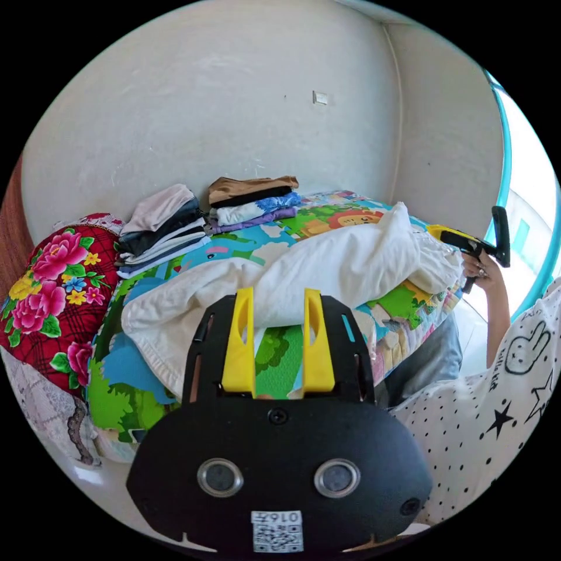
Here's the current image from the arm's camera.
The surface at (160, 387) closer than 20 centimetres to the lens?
Nope
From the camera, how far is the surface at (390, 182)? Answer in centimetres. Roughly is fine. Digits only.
152
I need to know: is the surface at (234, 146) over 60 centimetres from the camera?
Yep
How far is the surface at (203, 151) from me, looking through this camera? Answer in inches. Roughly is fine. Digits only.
28
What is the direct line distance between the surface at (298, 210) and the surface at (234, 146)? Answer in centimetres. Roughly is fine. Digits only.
59
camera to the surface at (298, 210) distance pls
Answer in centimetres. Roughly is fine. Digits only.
93
